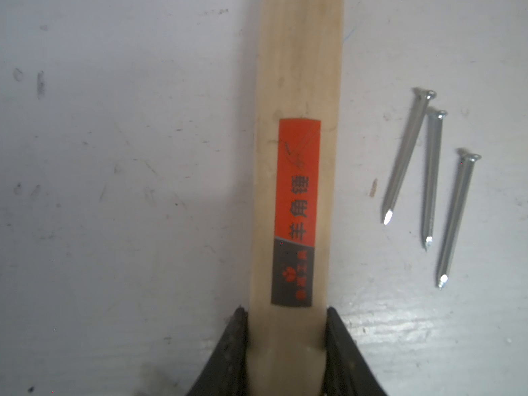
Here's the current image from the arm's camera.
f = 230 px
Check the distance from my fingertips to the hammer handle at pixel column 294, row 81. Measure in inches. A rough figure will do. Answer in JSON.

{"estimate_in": 4}

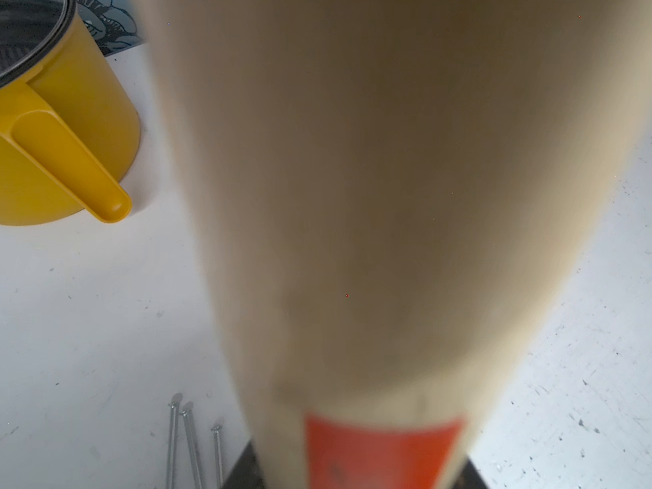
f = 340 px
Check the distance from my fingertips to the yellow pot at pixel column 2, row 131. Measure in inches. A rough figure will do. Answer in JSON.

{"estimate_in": 9}

